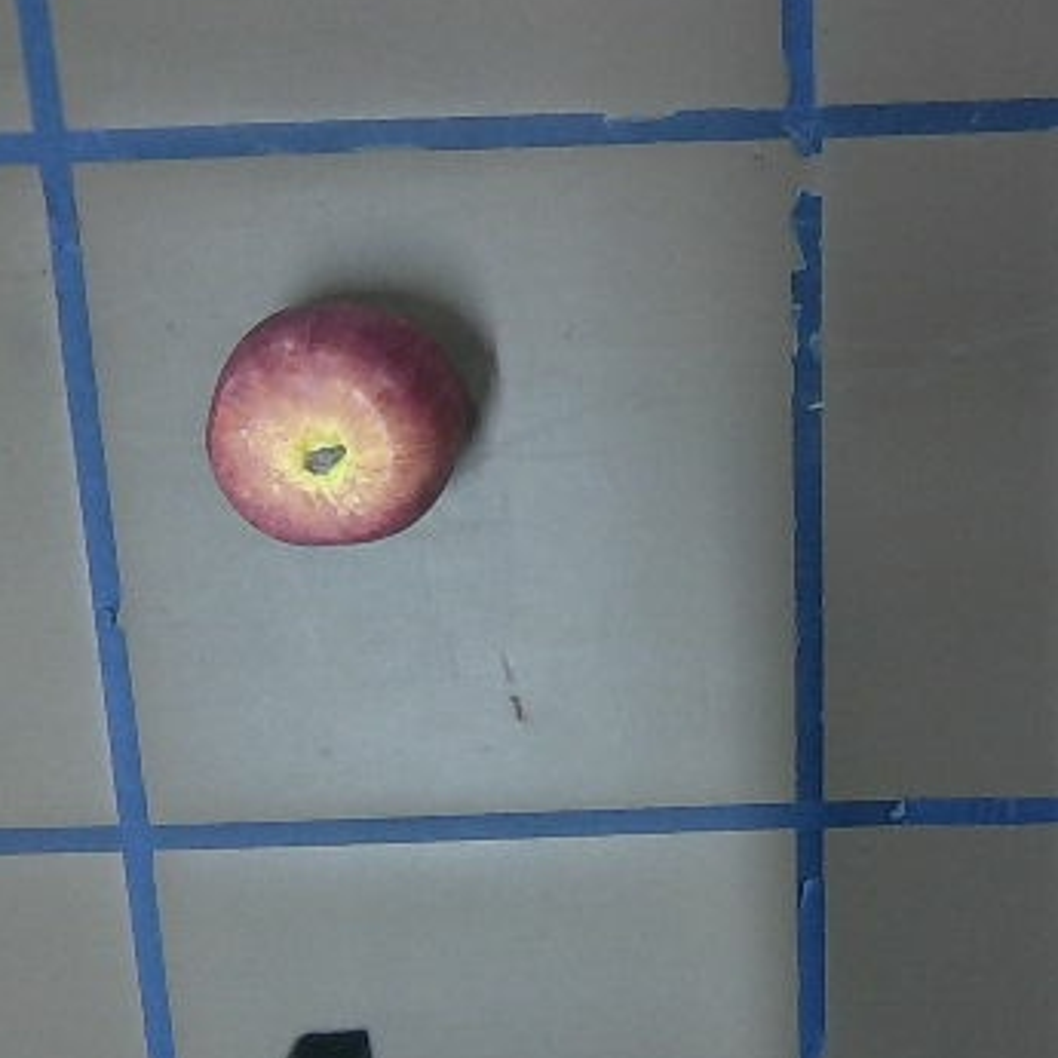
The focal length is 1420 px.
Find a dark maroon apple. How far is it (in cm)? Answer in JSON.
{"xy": [335, 430], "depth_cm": 41.0}
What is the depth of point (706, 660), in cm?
49.4
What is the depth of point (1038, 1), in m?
0.444
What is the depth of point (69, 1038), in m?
0.525
